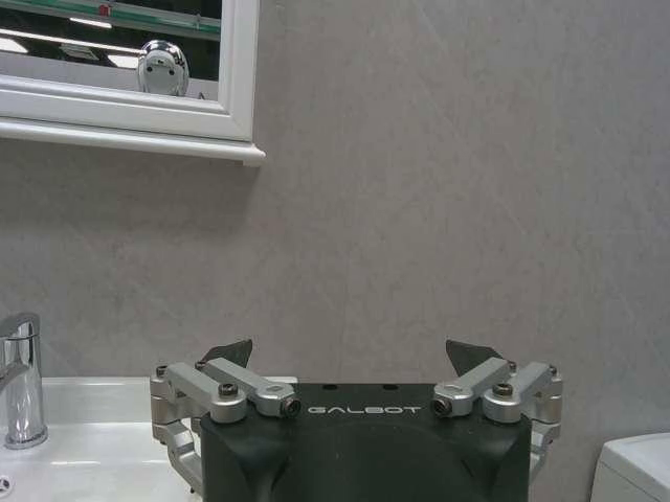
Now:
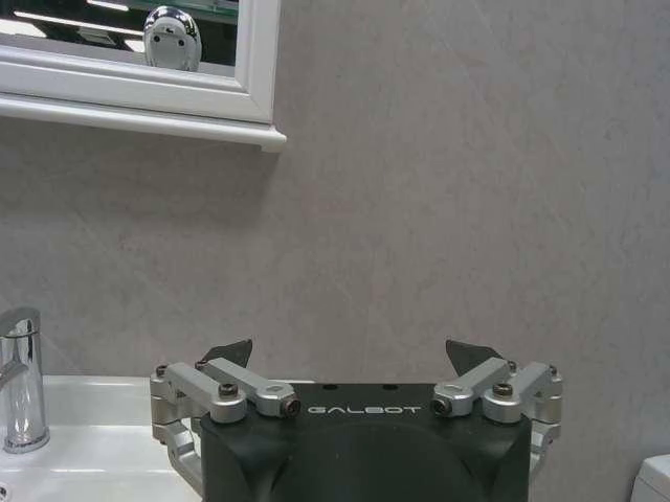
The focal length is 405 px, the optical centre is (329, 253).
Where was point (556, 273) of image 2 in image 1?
[517, 273]
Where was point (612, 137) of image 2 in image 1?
[562, 148]
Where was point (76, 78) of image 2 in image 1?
[74, 104]
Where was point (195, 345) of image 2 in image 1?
[185, 346]
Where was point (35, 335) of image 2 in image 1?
[35, 337]
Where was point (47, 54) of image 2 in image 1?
[45, 82]
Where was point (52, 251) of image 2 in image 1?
[49, 260]
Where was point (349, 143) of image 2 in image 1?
[323, 157]
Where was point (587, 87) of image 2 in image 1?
[538, 104]
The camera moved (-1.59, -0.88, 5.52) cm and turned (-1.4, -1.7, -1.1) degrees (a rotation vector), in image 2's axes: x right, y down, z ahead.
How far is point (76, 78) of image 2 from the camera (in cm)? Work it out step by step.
Match in image 1: (74, 104)
Lens distortion: small
With the camera's turn undone = (74, 104) rotated by (1.4, 1.7, 1.1) degrees = (91, 91)
Disparity in x = 91 - 76 = 15 px
Pixels from centre = 91 - 329 = -238 px
Depth = (focal length * move right - pixels from centre * move ahead) / disparity = (405 * (-1.59) - (-238) * 5.52) / 15 = (-643.95 - (-1313.76)) / 15 = 669.81 / 15 = 44.7 cm
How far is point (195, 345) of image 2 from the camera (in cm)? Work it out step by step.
Match in image 1: (185, 346)
Lens distortion: small
With the camera's turn undone = (185, 346) rotated by (1.4, 1.7, 1.1) degrees = (197, 332)
Disparity in y = 332 - 345 = -13 px
Pixels from centre = 332 - 253 = 79 px
Depth = (focal length * move down - pixels from centre * move ahead) / disparity = (405 * (-0.88) - 79 * 5.52) / (-13) = (-356.4 - 436.08) / (-13) = -792.48 / (-13) = 61.0 cm
